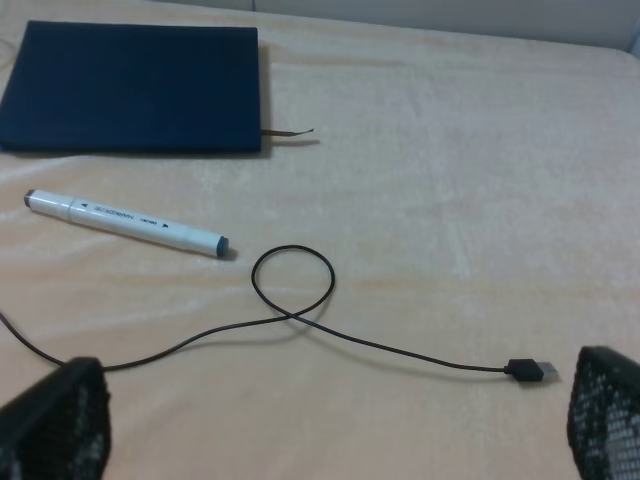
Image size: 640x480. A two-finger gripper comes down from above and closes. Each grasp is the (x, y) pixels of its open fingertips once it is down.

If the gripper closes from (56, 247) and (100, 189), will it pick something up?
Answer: Yes

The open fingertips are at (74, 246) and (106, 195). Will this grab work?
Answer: Yes

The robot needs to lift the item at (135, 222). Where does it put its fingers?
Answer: [[113, 246], [136, 210]]

